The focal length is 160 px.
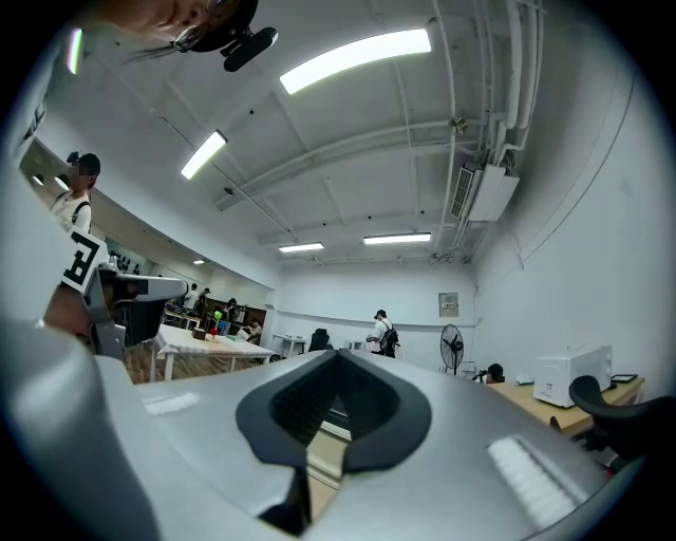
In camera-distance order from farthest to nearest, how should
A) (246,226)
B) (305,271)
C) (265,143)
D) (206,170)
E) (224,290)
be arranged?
1. (224,290)
2. (305,271)
3. (246,226)
4. (206,170)
5. (265,143)

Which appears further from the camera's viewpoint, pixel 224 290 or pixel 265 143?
pixel 224 290

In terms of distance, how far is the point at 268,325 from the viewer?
479.4 cm

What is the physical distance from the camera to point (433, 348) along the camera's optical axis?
123.78 inches

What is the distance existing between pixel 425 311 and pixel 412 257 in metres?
1.38

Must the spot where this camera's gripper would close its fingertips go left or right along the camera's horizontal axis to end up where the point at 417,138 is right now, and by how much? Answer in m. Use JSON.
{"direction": "right", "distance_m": 1.090}

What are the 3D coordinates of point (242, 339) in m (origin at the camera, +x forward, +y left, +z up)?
(1.978, 1.373, -1.012)

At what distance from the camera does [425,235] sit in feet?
8.41

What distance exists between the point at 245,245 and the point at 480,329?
625.9 cm

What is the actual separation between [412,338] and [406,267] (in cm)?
179.5

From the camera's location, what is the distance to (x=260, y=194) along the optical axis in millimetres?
2829

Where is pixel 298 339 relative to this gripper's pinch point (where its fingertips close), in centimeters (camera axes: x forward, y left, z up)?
(392.7, 106.5, -185.3)

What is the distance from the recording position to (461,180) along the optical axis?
5.162ft

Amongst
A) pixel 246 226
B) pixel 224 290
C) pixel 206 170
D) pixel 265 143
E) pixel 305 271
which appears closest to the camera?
pixel 265 143

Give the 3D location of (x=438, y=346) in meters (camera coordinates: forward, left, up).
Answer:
(3.114, -2.332, -1.776)

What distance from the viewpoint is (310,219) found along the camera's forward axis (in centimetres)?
364.0

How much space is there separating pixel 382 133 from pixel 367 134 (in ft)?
0.68

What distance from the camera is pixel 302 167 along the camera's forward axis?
240.1 centimetres

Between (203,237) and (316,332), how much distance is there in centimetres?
371.6

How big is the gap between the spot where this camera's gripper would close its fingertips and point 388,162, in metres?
2.70

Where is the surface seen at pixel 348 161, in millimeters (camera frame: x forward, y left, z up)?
(2023, -144, 1553)

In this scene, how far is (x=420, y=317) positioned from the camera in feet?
11.36

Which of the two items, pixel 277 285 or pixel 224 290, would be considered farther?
pixel 224 290

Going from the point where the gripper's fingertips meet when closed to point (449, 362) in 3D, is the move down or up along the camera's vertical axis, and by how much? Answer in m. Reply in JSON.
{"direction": "down", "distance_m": 1.653}

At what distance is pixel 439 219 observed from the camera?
9.329 ft

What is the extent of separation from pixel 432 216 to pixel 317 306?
3.75 m

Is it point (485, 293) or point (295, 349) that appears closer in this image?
point (485, 293)
